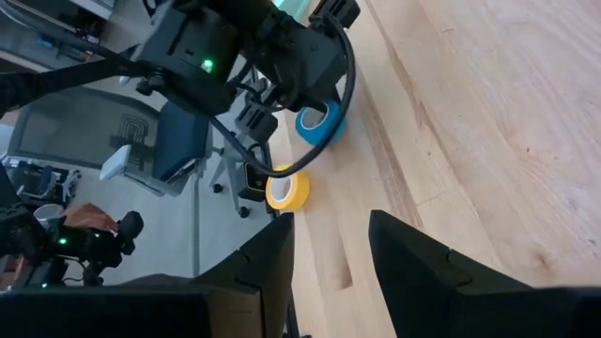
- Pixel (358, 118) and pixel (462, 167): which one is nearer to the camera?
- Pixel (462, 167)
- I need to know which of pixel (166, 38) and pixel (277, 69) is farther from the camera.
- Pixel (277, 69)
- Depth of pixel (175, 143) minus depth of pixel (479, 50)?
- 48.5 in
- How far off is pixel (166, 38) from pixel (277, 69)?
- 4.0 in
